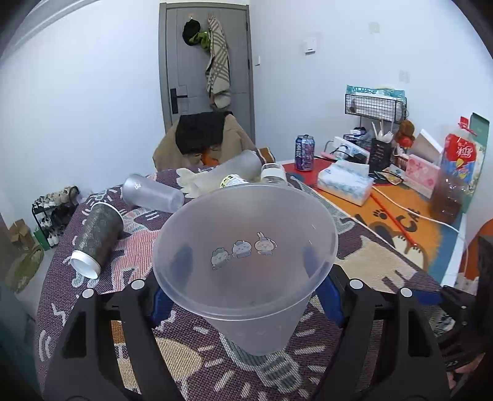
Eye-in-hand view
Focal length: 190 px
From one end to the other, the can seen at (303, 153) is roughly 12.0 centimeters.
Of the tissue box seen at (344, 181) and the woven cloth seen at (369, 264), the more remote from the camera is the tissue box.
